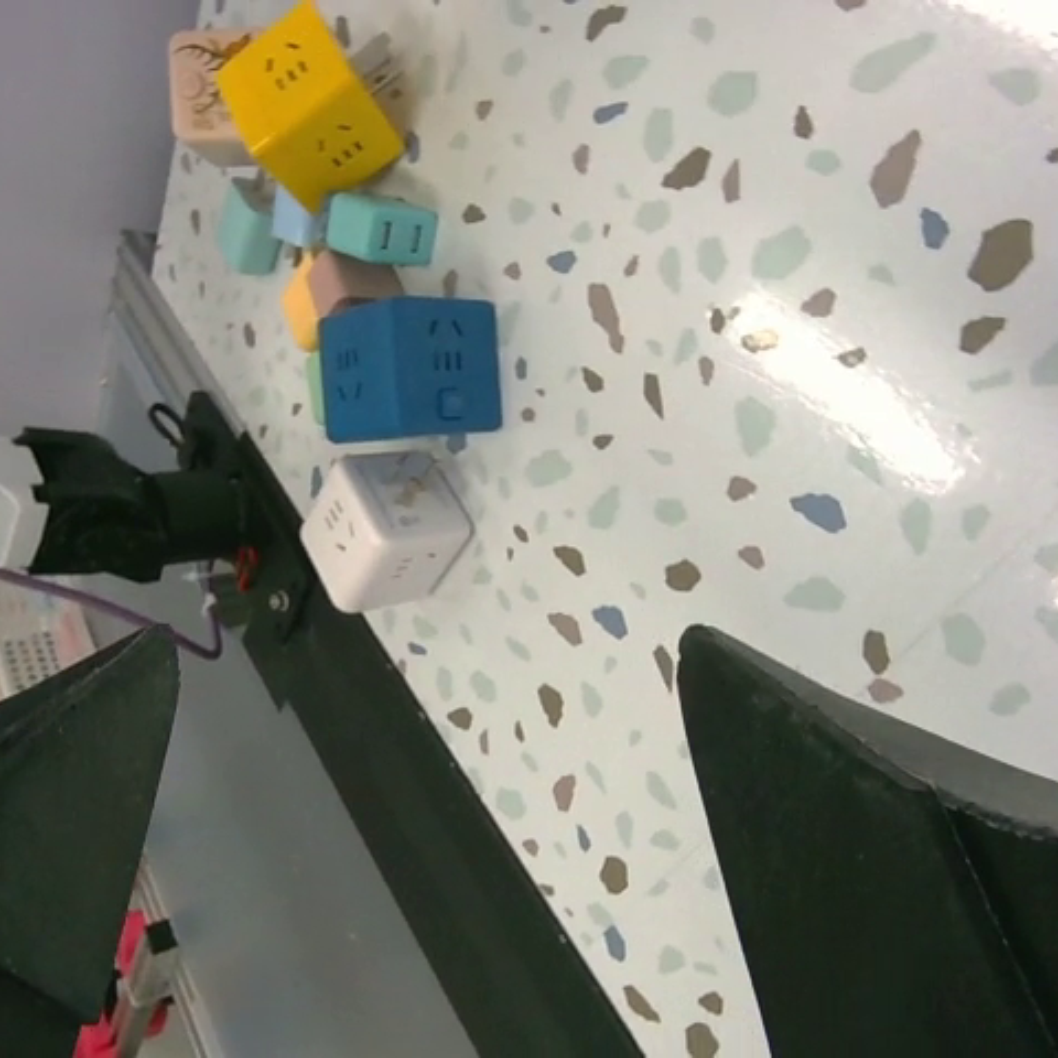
The blue socket cube at (408, 364): how wide? -> About 0.079 m
